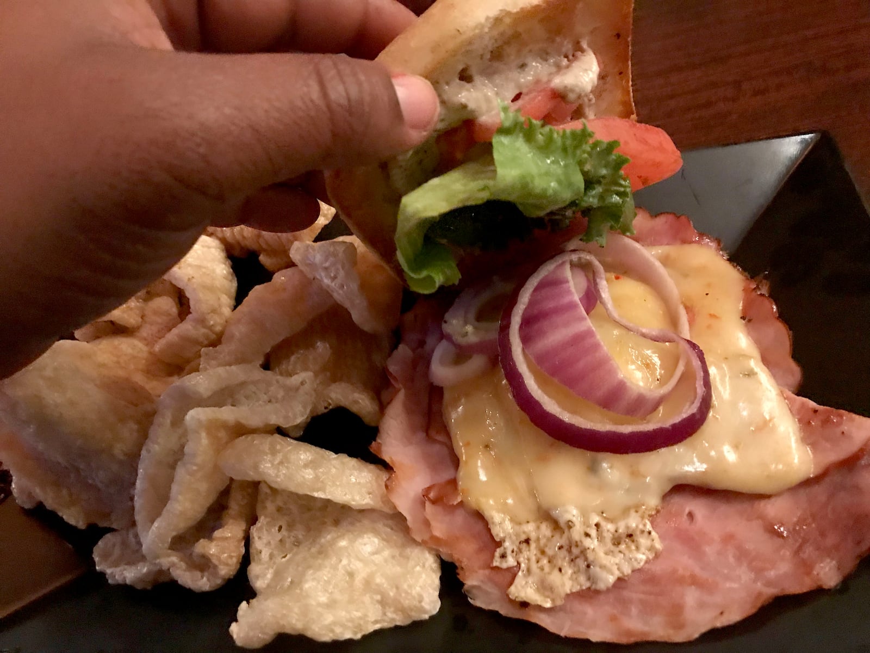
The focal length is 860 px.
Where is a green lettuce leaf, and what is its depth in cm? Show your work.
Pixel: (520, 183)
Opposite edges: (396, 240), (620, 155)
Size in pixels = √((620 - 396)² + (240 - 155)²) = 240 px
Actual size ≈ 5.5 cm
Distance = focal length · actual size / size in pixels = 860 · 5.5 / 240 = 19.7 cm
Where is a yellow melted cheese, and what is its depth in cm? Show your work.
Pixel: (637, 480)
Opposite edges: (459, 474), (765, 368)
Size in pixels = √((765 - 459)² + (474 - 368)²) = 324 px
Actual size ≈ 8.1 cm
Distance = focal length · actual size / size in pixels = 860 · 8.1 / 324 = 21.5 cm
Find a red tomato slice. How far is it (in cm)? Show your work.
Pixel: (637, 148)
Opposite edges: (575, 120), (676, 171)
Size in pixels = √((676 - 575)² + (171 - 120)²) = 113 px
Actual size ≈ 2.8 cm
Distance = focal length · actual size / size in pixels = 860 · 2.8 / 113 = 21.3 cm
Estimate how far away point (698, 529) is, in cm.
21.2
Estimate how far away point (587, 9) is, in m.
0.21
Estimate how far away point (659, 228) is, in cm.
25.4
